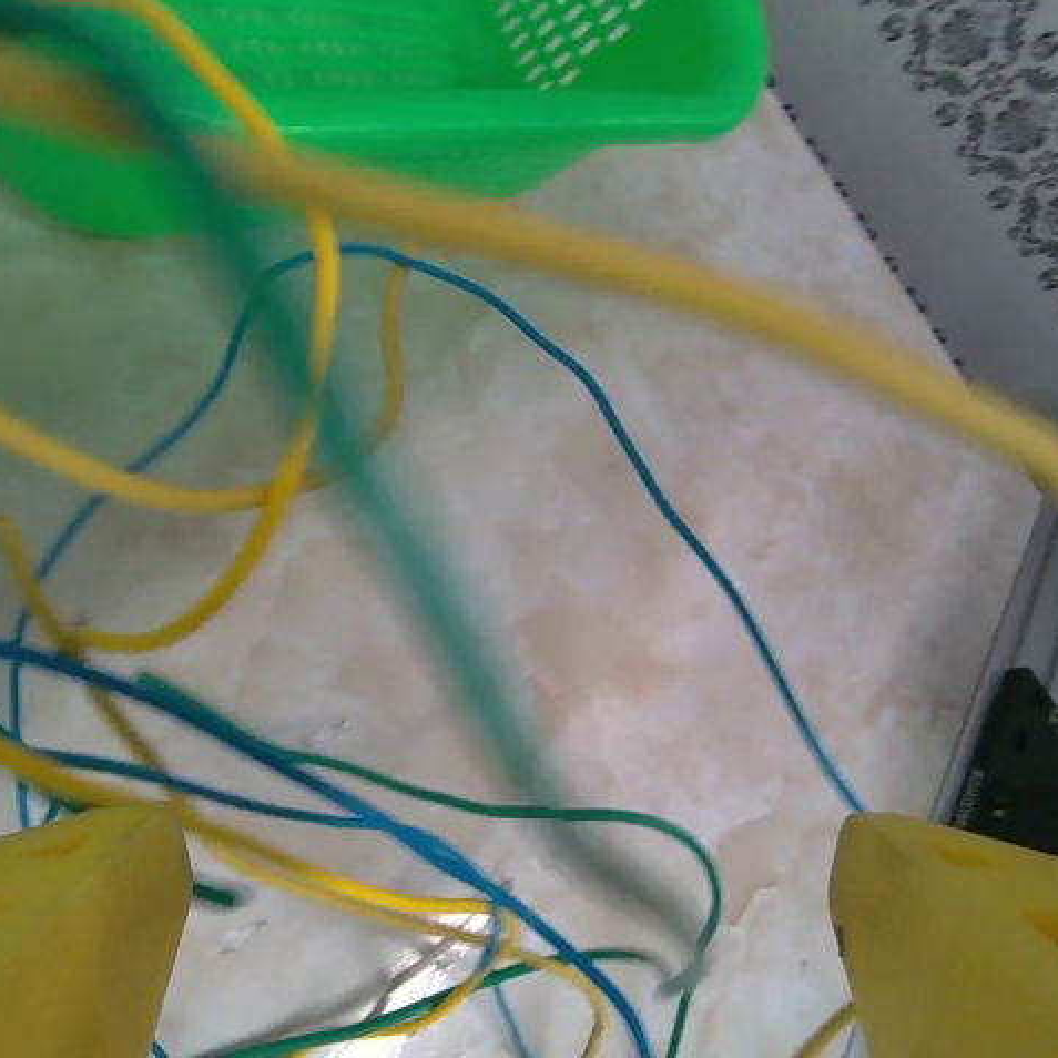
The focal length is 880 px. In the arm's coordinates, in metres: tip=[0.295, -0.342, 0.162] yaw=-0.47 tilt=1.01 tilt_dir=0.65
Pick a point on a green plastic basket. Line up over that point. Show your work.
Green plastic basket: at (471, 92)
Going straight down, the gripper lands at: (158, 880)
Offset right in the picture ~ 0.016 m
Offset up in the picture ~ 0.169 m
Picture right, in the arm's axes = (cos(yaw), sin(yaw)) = (cos(-0.47), sin(-0.47)) = (0.892, -0.453)
Picture up, in the arm's axes = (-sin(yaw), cos(yaw)) = (0.453, 0.892)
Move = offset right * picture right + offset up * picture up = 0.016 * (0.892, -0.453) + 0.169 * (0.453, 0.892) = (0.091, 0.144) m
New position = tip + move = (0.295, -0.342) + (0.091, 0.144) = (0.386, -0.198) m
Length of the move = sqrt(0.091**2 + 0.144**2) = 0.170 m
Lined up already (within 0.02 m)? 0.170 >= 0.02, so no
